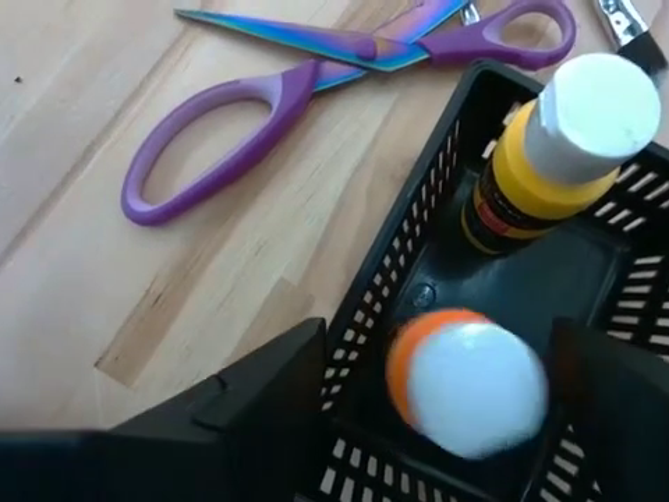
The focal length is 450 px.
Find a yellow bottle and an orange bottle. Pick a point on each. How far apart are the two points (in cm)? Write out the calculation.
Yellow bottle: pixel (555, 154), depth ≈ 10.5 cm
Orange bottle: pixel (466, 384), depth ≈ 8.6 cm
Difference across the image ≈ 5.4 cm
Depth difference = 10.5 − 8.6 = 1.9 cm
Distance = √(difference across the image² + depth difference²) = √(5.4² + 1.9²) = 5.7 cm
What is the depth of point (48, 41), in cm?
19.3
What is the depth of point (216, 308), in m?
0.18
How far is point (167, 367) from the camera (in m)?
0.18
